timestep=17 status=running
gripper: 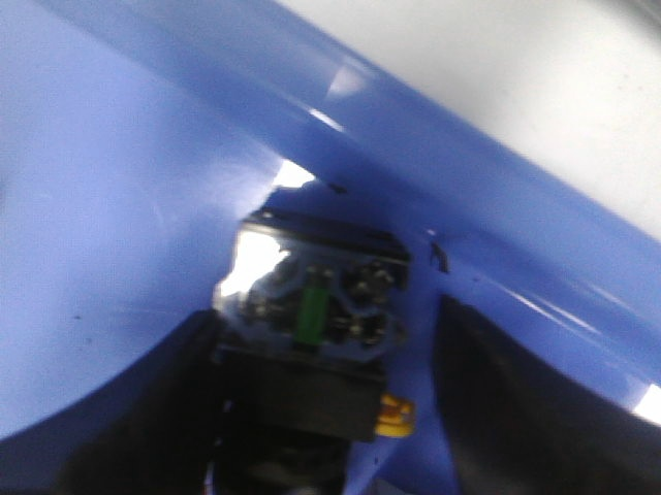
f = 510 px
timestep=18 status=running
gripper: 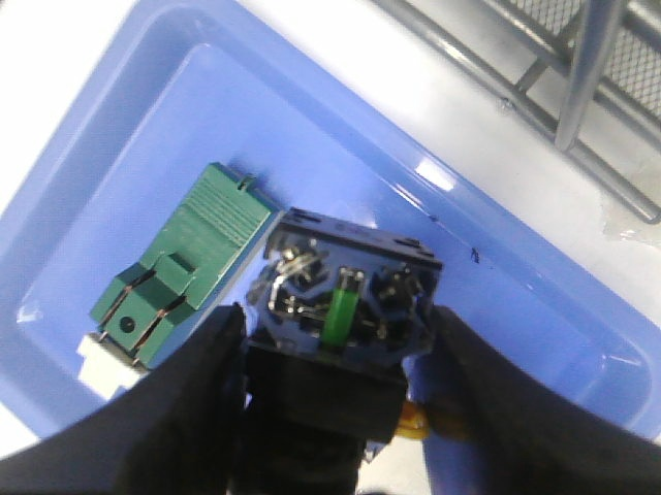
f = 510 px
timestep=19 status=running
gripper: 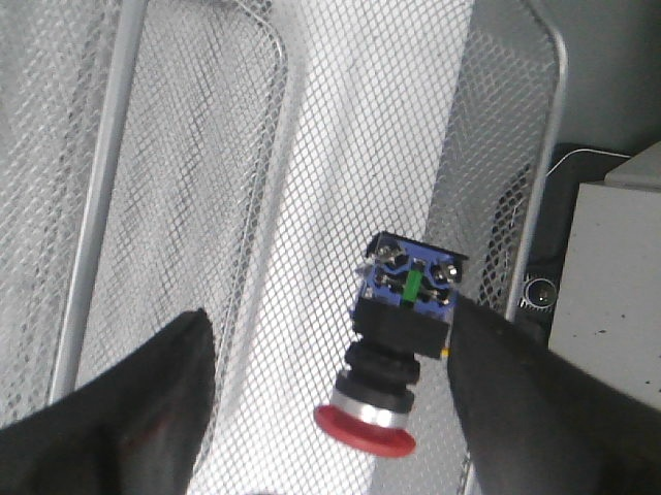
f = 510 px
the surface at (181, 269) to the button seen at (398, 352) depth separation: 0.10 meters
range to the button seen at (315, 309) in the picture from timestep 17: 0.10 meters
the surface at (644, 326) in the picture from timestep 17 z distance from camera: 0.10 meters
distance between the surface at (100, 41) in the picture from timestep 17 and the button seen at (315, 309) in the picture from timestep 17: 0.08 meters
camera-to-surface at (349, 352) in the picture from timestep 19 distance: 0.20 meters
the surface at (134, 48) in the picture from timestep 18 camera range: 0.27 meters
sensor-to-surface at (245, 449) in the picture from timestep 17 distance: 0.10 meters
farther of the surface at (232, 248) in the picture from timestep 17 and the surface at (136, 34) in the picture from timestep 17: the surface at (232, 248) in the picture from timestep 17
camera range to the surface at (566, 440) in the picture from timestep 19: 0.07 meters
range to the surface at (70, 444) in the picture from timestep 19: 0.06 meters
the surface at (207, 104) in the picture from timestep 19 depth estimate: 0.30 meters
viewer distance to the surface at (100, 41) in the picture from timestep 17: 0.12 meters
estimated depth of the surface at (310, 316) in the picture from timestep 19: 0.30 meters
